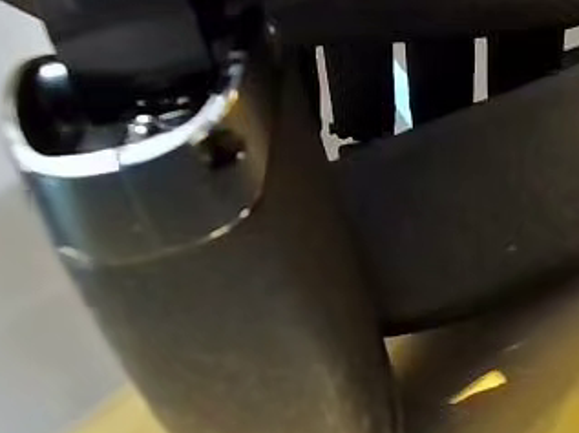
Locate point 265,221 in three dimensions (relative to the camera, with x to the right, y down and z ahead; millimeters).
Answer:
(-3, 1, 63)

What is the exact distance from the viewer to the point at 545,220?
89 millimetres

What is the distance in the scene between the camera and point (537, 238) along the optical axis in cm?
8.9

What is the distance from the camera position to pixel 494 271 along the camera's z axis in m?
0.09

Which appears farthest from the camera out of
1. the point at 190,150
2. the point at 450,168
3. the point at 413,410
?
the point at 413,410

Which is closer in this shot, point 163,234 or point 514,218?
point 163,234

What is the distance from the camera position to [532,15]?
0.07 meters

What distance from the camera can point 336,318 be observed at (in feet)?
0.24

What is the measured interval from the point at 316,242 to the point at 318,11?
0.03 m

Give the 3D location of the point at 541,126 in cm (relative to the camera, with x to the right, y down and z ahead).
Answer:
(4.2, -1.5, 8.7)

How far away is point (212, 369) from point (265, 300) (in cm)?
1.3

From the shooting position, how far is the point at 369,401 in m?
0.08

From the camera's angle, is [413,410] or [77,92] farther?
[413,410]

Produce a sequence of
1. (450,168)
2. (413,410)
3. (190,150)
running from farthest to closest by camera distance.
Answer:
(413,410)
(450,168)
(190,150)

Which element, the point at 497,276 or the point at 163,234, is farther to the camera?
the point at 497,276

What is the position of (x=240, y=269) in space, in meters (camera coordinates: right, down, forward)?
(-0.005, 0.006, 0.064)

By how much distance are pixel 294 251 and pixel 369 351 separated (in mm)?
22

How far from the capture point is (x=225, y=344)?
0.232 feet

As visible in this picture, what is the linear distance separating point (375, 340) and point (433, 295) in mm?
15

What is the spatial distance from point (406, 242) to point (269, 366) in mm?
29

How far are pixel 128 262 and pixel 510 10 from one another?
0.06 m

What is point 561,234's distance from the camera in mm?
90

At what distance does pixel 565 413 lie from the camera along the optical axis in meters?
0.10
